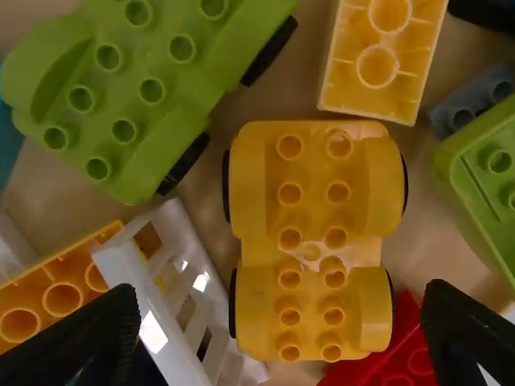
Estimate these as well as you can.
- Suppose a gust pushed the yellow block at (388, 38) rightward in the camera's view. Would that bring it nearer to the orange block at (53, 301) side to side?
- No.
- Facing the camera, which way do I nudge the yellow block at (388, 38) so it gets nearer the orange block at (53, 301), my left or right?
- Right.
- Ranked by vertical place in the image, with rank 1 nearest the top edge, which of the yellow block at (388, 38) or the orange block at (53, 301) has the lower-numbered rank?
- The yellow block.
